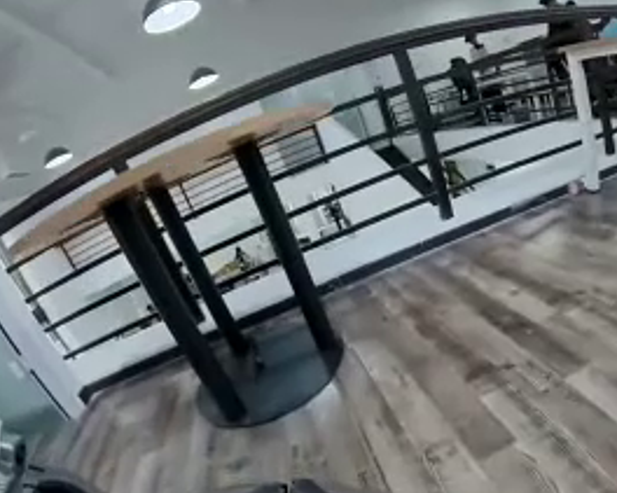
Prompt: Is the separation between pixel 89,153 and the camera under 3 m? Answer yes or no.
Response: no

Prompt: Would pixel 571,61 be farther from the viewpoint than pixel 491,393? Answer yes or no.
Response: yes

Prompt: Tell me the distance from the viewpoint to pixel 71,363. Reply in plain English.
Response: Depth: 1.60 m.

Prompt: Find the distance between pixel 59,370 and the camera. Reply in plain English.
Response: Depth: 1.38 m.

